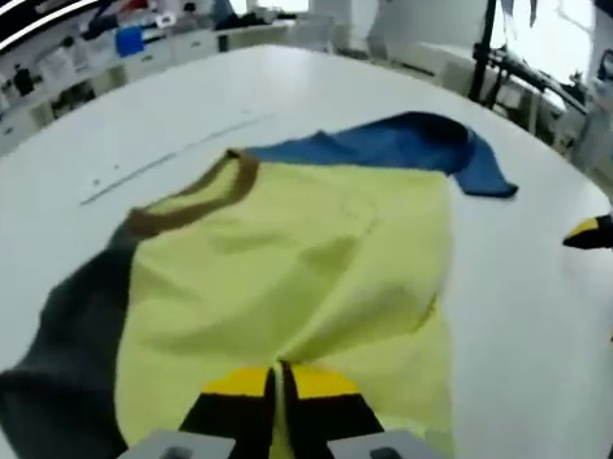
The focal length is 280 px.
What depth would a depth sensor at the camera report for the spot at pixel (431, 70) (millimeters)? Its depth is about 3490 mm.
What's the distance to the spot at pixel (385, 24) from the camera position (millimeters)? I'd say 3334 mm.
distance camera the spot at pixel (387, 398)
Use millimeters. Approximately 113 mm.
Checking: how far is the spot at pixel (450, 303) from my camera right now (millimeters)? It's roughly 165 mm from the lens.
